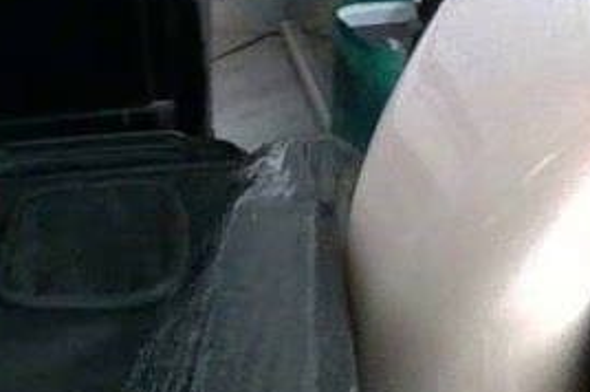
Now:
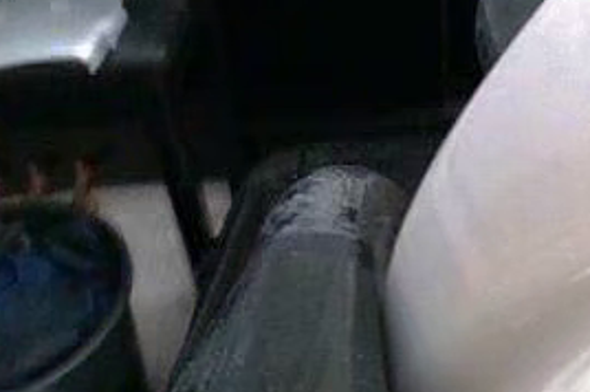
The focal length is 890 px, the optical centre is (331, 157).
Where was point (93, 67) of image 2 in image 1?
out of view
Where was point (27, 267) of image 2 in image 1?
out of view
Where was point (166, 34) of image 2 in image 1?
out of view
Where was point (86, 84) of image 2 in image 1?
out of view
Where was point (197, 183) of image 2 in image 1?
out of view
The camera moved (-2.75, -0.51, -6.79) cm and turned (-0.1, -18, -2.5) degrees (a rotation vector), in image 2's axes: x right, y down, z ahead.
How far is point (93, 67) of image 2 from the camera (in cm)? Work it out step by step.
In image 1: out of view, so can't triangulate
Depth ≈ 81.1 cm
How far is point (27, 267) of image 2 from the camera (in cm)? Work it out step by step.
In image 1: out of view, so can't triangulate
Depth ≈ 88.6 cm
